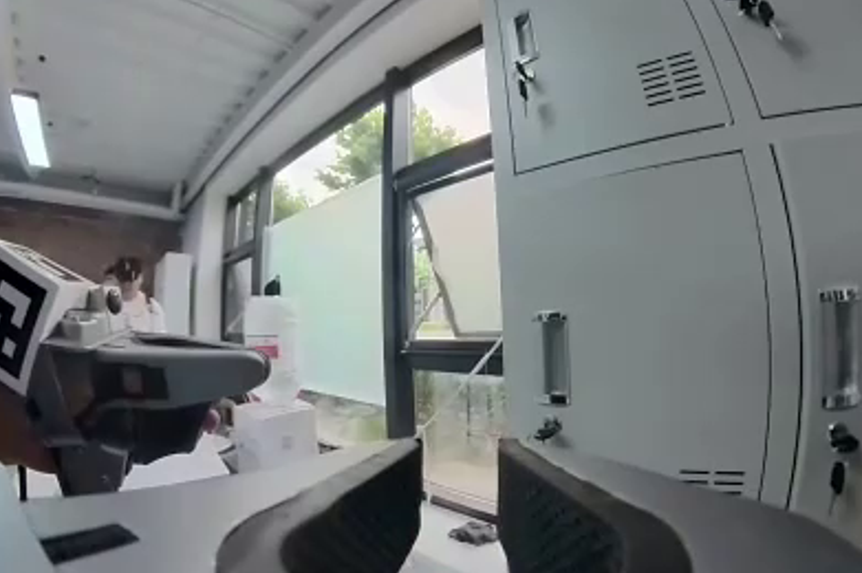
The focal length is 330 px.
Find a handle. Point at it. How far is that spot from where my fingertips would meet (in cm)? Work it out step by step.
Where the fingertips would meet: pixel (433, 434), depth ≈ 10.7 cm
Handle: pixel (554, 358), depth ≈ 37.1 cm
Ahead = object depth − fingertip depth = 37.1 − 10.7 = 26.4 cm
Right of the fingertips ≈ 12.3 cm
Down from the fingertips ≈ 3.9 cm
Total distance = √(ahead² + right² + down²) = √(26.4² + 12.3² + 3.9²) = 29.4 cm
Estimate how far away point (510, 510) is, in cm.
9.7
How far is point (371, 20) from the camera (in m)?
1.43
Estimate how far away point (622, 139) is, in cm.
34.2
